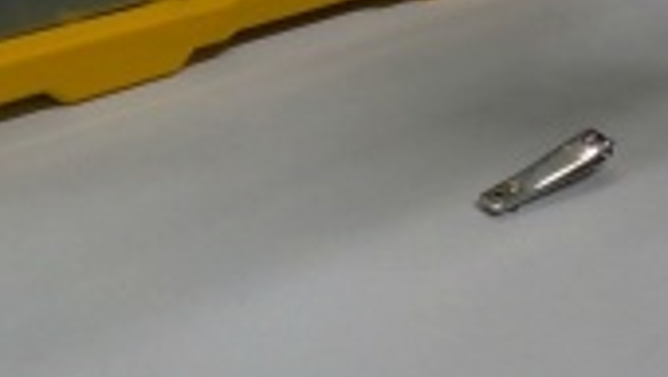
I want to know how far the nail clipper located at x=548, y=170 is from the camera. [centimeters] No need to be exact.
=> About 30 centimeters.
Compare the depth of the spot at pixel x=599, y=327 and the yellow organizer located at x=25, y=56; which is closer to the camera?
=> Closer: the spot at pixel x=599, y=327
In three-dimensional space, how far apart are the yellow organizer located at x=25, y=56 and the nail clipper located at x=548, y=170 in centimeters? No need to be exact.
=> I'd say 18 centimeters.
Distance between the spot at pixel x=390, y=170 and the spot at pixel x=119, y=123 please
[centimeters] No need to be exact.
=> Roughly 10 centimeters in a straight line.
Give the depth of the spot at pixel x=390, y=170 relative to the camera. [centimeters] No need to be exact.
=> 30 centimeters or so.
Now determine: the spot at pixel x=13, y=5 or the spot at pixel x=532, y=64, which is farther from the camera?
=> the spot at pixel x=532, y=64
